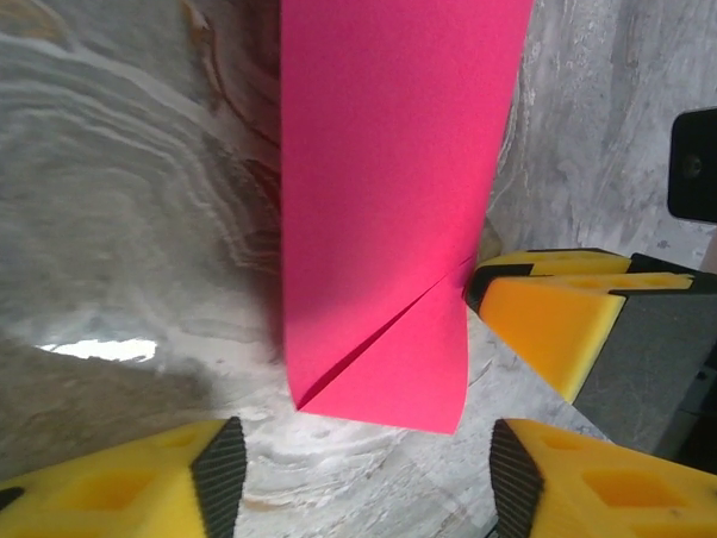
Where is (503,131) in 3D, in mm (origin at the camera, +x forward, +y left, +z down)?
(147, -46, -43)

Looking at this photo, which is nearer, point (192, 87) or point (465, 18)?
point (192, 87)

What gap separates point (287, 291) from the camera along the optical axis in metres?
0.096

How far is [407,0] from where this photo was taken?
8.9 cm

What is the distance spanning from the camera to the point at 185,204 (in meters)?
0.073

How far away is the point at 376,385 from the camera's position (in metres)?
0.138

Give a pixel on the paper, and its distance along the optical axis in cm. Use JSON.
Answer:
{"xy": [391, 161], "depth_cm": 10.3}

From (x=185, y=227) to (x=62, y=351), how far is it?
2.5 centimetres

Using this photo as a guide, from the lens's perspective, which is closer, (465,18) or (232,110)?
(232,110)

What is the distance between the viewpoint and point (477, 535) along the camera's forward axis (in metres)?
0.385

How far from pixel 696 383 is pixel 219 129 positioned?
155 mm

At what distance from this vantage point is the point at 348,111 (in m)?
0.089

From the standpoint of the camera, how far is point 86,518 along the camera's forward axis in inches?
2.27

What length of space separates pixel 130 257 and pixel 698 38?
445 mm

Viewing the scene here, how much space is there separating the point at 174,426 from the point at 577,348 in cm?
10.9

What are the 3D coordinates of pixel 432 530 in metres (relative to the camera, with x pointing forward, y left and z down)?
(0.267, -0.043, 0.150)

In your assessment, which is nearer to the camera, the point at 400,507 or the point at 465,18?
the point at 465,18

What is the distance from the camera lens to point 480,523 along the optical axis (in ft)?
1.241
